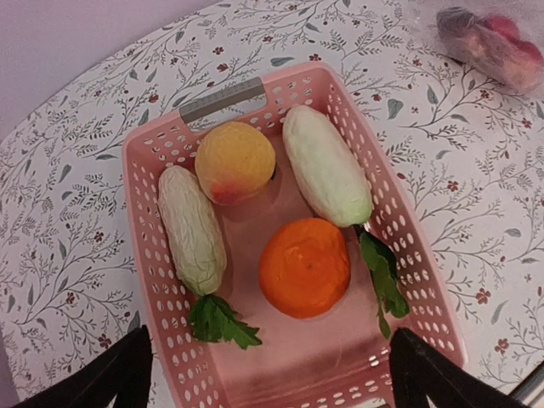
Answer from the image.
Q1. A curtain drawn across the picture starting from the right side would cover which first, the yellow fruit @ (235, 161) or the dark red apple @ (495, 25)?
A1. The dark red apple

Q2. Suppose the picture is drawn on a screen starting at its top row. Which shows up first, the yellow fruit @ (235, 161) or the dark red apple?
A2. The dark red apple

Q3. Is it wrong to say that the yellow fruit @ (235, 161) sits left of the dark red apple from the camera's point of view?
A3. No

